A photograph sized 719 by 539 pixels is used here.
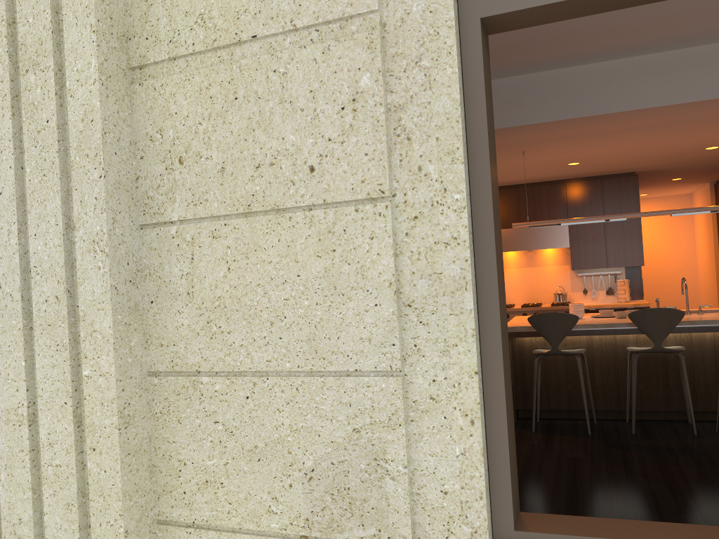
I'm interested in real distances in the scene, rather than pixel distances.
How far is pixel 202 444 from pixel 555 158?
18.1 ft

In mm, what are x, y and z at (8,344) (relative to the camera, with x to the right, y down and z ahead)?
(-1305, 278, 2317)

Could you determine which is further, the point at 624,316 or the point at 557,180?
the point at 557,180

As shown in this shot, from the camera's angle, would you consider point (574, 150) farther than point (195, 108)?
Yes

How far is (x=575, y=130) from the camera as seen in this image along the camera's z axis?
535 centimetres

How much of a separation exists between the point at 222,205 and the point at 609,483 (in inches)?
128

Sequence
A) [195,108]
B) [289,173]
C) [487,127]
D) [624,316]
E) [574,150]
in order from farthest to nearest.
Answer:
1. [574,150]
2. [624,316]
3. [195,108]
4. [289,173]
5. [487,127]

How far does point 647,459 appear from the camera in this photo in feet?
14.7

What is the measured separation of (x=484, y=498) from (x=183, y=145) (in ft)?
5.01

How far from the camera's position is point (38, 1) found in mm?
2241

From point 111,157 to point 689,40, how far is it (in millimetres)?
4182

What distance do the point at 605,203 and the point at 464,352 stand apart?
7.00 metres

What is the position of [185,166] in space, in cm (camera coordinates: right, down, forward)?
(-61, -36, 219)

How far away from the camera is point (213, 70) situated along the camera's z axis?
2.14m

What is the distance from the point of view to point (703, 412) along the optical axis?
5.47 metres

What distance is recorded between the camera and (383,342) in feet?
6.28

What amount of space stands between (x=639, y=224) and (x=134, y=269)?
23.8 ft

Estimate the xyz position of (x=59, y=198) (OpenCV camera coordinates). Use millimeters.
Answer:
(-1066, -253, 2211)

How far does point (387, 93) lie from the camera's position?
1931mm

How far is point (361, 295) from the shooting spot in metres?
1.94

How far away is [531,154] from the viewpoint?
6.34 m

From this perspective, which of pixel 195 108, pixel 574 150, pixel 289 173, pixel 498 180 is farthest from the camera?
pixel 498 180

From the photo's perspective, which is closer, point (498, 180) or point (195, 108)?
point (195, 108)
